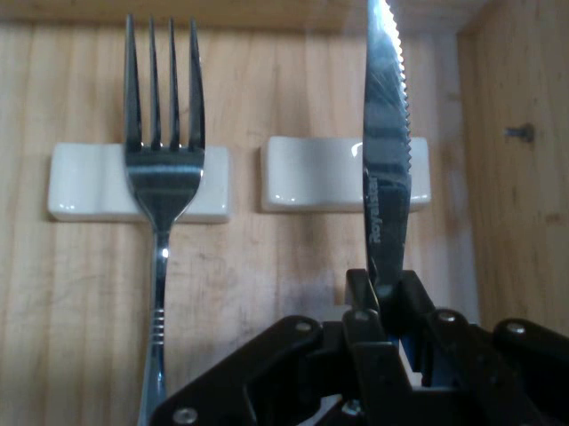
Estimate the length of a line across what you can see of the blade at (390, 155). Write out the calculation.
Physical span ≈ 1.5 cm
Endpoints: (363, 155), (411, 155)
Span in the image = 411 − 363 = 48 px
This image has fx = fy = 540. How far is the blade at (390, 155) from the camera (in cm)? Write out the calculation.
Distance from the camera = focal length × physical span ÷ span in the image = 540 × 1.5 ÷ 48 = 16.9 cm
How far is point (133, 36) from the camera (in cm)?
22.1
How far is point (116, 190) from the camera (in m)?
0.222
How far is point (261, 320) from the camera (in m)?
0.230
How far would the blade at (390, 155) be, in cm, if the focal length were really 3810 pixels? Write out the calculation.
Distance from the camera = focal length × physical span ÷ span in the image = 3810 × 1.5 ÷ 48 = 119.1 cm
